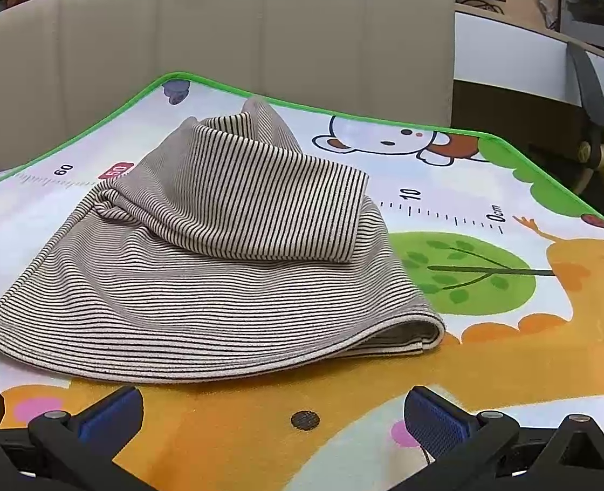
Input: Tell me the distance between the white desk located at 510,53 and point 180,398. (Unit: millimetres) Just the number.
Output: 932
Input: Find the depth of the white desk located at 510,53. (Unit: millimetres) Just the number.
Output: 746
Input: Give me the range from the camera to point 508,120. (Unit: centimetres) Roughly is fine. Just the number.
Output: 84
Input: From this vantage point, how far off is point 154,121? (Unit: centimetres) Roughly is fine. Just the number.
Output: 62
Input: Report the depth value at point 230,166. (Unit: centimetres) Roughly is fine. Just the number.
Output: 30
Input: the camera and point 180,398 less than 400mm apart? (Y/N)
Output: Y
